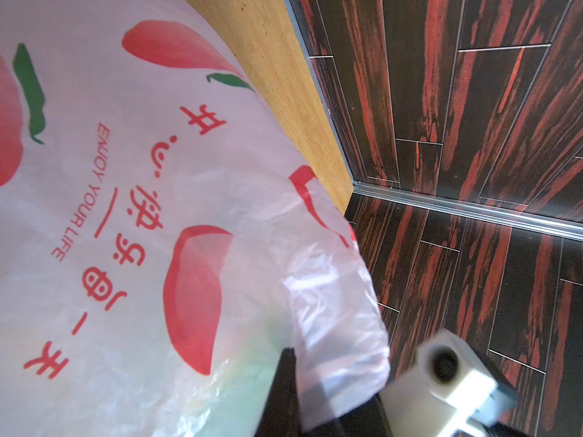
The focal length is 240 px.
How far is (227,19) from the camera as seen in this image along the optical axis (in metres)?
0.339

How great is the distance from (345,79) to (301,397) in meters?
0.583

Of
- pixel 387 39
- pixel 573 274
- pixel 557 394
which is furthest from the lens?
pixel 573 274

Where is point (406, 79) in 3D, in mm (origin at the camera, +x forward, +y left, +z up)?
(469, -221, 248)

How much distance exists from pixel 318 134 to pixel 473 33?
0.322 m

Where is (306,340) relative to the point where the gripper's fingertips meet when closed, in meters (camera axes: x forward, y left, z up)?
(-0.006, -0.005, 0.011)

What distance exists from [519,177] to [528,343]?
38.8 centimetres

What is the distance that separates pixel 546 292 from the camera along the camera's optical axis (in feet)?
2.029

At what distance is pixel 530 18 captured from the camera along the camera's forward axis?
0.316m

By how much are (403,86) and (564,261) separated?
0.622 meters

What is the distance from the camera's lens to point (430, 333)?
0.682 meters

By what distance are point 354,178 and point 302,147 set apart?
41.3 cm

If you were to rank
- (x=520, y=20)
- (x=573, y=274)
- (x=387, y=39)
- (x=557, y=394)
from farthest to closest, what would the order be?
(x=573, y=274), (x=557, y=394), (x=387, y=39), (x=520, y=20)

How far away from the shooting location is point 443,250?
74.8 cm

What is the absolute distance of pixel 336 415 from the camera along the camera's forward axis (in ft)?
0.251

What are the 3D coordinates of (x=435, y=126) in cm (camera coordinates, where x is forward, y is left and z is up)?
(53.6, -31.6, 18.9)

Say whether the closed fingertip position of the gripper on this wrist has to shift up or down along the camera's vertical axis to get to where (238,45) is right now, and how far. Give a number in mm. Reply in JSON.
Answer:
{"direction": "up", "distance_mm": 287}

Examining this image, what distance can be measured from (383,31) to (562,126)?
346mm

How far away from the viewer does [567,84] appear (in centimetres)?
36.2

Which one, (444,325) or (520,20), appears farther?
(444,325)

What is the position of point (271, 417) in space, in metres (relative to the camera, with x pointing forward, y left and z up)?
(0.062, 0.005, -0.047)

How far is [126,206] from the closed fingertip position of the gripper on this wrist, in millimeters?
109

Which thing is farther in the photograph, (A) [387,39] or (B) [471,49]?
(A) [387,39]

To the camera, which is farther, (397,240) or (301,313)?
(397,240)

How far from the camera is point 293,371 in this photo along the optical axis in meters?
0.078

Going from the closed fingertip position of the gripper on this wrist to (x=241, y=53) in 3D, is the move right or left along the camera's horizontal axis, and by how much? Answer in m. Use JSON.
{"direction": "left", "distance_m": 0.075}

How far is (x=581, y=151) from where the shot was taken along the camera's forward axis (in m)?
0.441
